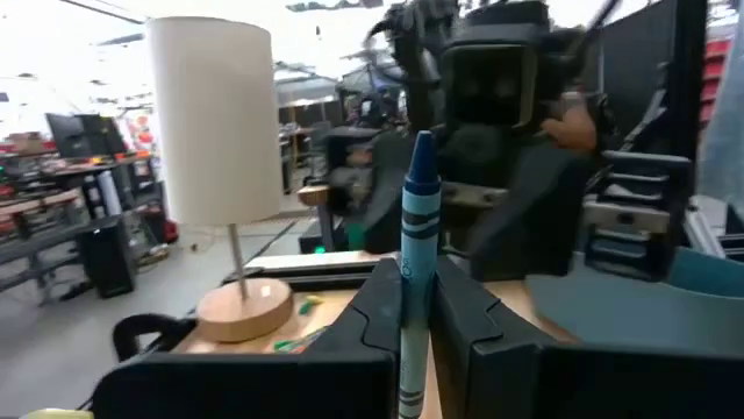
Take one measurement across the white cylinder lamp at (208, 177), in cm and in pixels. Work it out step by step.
Physical size ≈ 14.8 cm
Endpoints: (165, 182), (281, 171)
Size in pixels = √((281 − 165)² + (182 − 171)²) = 117 px
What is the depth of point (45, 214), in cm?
330.9
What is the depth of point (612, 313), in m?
0.364
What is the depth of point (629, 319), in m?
0.345
